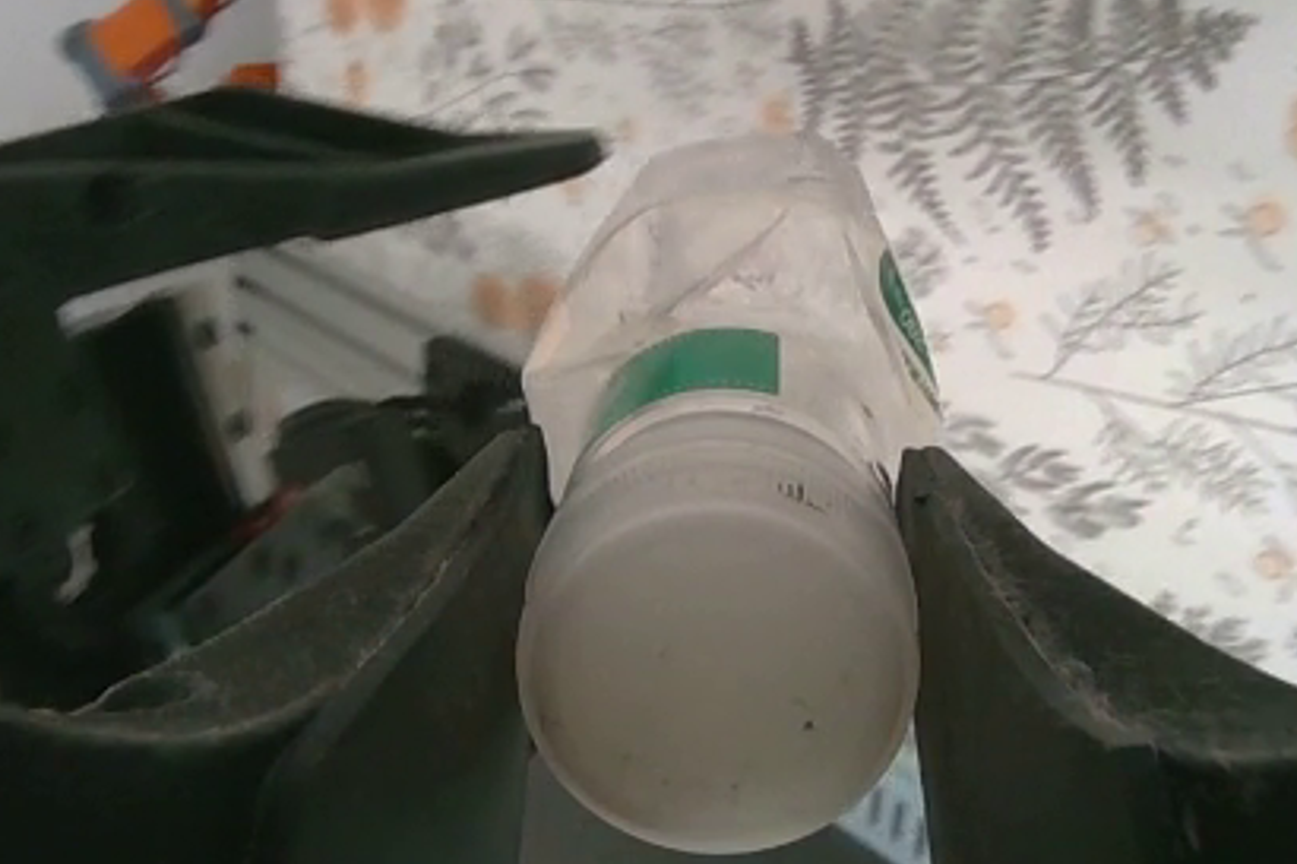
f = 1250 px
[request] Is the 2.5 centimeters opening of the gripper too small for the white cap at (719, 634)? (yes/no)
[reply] yes
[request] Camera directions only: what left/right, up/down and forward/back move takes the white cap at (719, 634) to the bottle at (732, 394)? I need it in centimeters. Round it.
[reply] right: 0, up: 2, forward: 2
